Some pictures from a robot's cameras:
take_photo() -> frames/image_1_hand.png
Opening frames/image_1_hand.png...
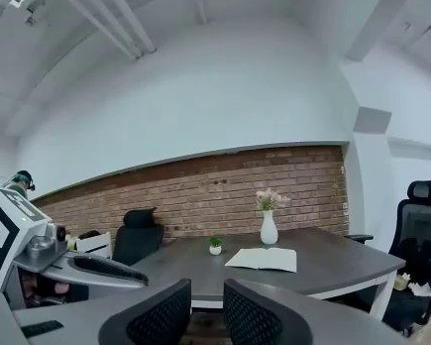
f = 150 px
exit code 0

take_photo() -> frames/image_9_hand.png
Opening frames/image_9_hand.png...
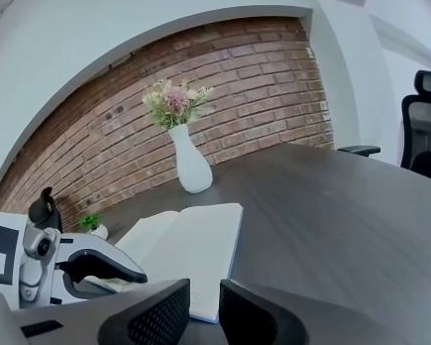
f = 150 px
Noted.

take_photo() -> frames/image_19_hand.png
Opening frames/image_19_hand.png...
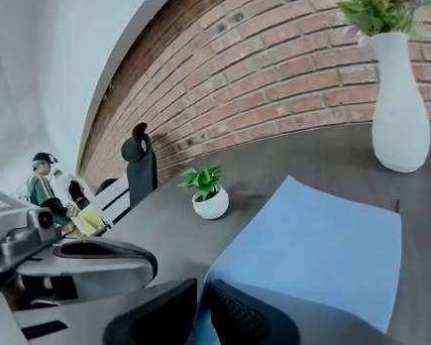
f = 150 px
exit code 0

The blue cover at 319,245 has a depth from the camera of 0.4 ft.
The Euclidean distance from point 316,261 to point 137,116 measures 3.6 ft.
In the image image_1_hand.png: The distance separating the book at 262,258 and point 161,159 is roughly 3.4 ft.
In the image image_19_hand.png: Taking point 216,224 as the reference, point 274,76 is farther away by 0.8 ft.
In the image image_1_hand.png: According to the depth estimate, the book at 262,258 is 1.9 ft from the camera.
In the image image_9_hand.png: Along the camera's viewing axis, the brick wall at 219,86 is 2.3 ft out.
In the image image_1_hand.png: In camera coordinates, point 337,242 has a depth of 2.1 ft.
